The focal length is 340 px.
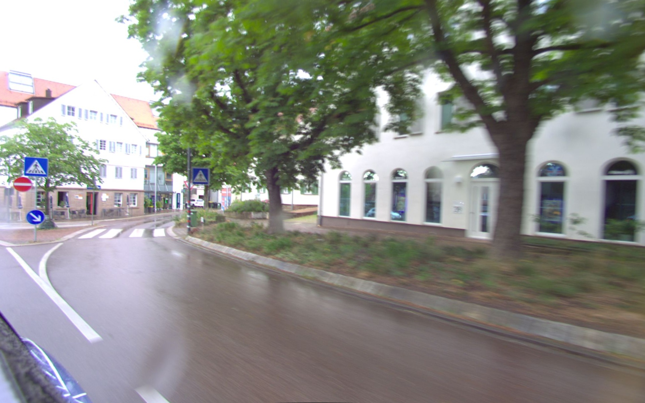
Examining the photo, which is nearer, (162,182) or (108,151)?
(108,151)

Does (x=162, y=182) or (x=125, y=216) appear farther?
(x=162, y=182)

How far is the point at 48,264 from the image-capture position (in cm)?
844

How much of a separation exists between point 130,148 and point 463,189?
3469 cm

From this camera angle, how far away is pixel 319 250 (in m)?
8.68

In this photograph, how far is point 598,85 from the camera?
387cm

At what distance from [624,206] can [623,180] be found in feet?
2.43

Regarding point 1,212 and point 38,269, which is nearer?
point 38,269

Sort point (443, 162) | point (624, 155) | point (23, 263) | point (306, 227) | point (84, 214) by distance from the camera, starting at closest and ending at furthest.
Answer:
point (23, 263)
point (624, 155)
point (443, 162)
point (306, 227)
point (84, 214)

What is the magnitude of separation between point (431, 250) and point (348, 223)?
1029 centimetres

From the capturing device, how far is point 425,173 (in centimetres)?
1446

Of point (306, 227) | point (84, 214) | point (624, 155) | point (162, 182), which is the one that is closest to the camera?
point (624, 155)

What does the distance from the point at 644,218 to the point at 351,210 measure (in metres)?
10.9

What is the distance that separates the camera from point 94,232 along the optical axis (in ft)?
60.4

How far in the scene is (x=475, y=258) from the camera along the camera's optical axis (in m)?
6.57

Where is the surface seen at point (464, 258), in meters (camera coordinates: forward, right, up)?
(6.62, 2.91, -1.11)

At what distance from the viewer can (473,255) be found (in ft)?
21.8

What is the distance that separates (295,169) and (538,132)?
8.47 m

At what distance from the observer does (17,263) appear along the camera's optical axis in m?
8.59

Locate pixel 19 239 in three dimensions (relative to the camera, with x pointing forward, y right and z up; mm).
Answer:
(15056, -13366, -1710)

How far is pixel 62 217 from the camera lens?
3105 centimetres

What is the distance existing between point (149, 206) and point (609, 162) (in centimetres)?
4147

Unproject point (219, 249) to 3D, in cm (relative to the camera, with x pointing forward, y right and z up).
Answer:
(1096, -320, -156)
